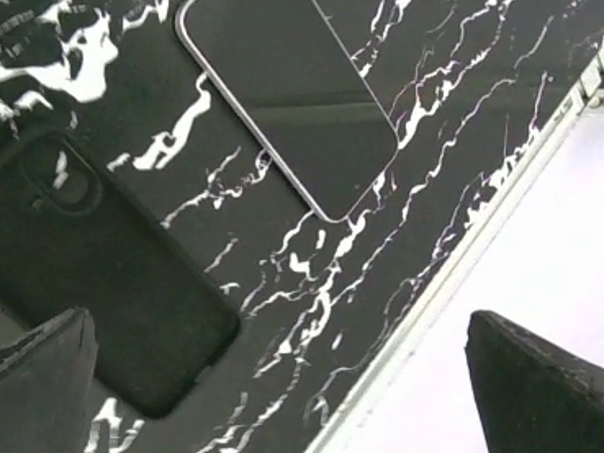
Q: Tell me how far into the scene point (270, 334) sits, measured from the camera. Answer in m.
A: 0.370 m.
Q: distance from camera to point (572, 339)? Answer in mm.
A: 447 mm.
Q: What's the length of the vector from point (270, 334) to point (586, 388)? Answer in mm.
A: 284 mm.
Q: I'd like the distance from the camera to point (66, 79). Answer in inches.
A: 10.9 in.
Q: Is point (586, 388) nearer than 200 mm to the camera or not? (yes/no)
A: Yes.
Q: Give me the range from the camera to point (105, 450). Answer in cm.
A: 32.1 cm.
